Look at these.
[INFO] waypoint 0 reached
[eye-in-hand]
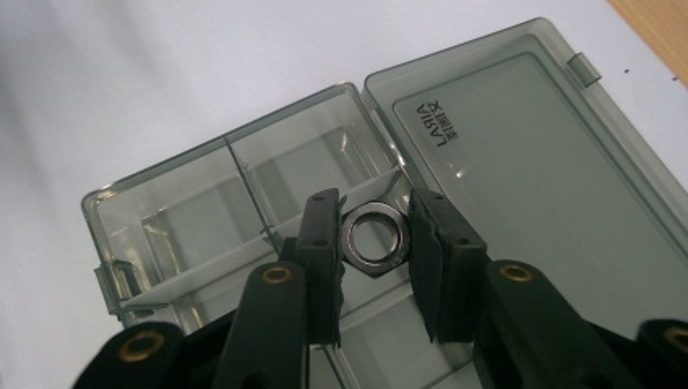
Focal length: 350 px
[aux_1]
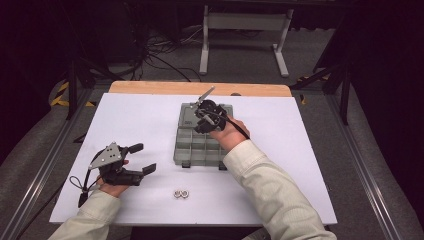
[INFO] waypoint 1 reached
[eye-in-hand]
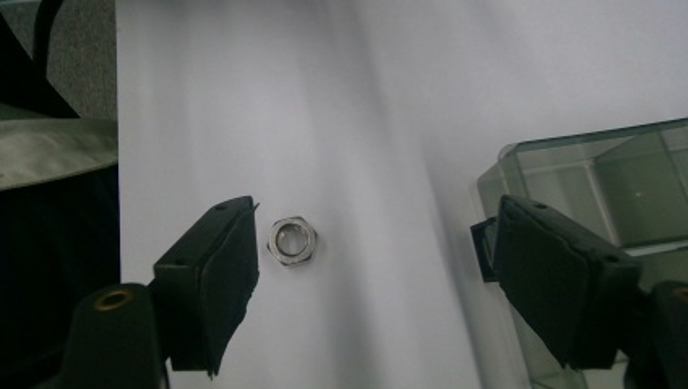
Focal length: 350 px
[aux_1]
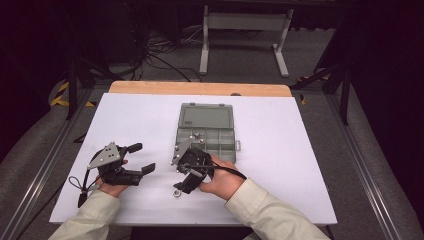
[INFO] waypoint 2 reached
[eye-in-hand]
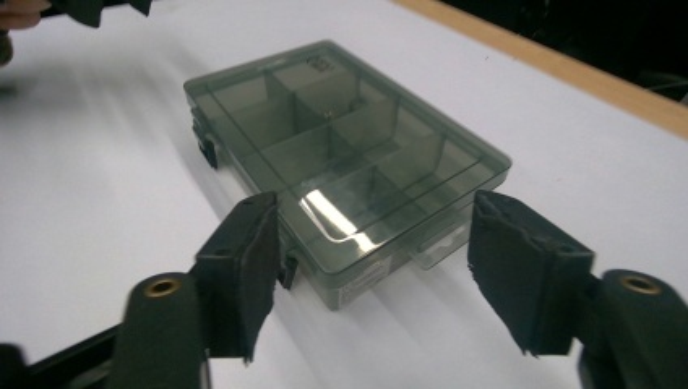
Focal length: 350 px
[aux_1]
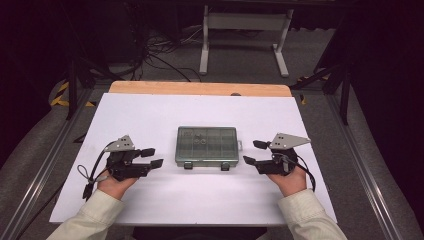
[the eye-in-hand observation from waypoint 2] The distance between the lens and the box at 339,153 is 234 millimetres.
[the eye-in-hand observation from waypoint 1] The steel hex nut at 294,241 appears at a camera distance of 169 millimetres.
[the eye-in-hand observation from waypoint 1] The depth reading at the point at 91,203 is 244 millimetres.
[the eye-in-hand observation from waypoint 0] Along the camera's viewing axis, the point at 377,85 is 202 millimetres out.
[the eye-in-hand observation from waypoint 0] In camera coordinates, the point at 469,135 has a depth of 203 millimetres.
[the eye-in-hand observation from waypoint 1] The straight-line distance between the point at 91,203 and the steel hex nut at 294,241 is 170 millimetres.
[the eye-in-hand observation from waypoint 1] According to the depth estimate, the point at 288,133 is 185 millimetres from the camera.
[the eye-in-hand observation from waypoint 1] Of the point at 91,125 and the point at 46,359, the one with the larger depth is the point at 91,125.
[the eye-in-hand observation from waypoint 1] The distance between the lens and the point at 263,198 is 176 millimetres.
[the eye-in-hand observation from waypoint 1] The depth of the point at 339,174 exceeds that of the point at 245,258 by 92 millimetres.
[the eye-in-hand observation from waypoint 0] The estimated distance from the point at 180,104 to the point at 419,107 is 138 millimetres.
